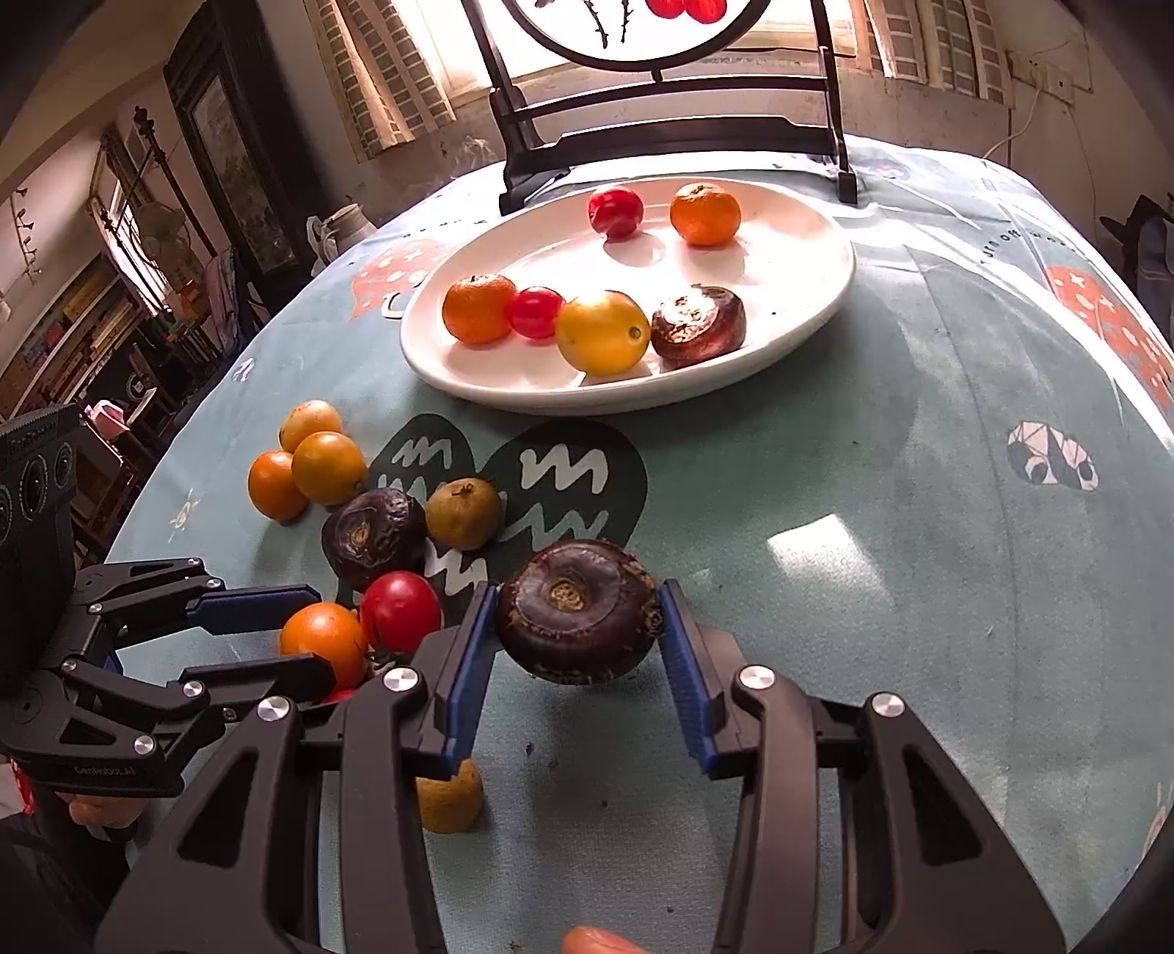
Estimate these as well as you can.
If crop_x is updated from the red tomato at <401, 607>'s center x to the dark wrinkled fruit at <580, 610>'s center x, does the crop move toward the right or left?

Right.

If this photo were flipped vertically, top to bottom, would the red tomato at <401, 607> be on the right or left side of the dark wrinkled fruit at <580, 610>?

Left.

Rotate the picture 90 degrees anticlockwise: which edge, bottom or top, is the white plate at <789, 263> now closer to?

Top.

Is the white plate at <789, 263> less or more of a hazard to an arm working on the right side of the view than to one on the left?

More.

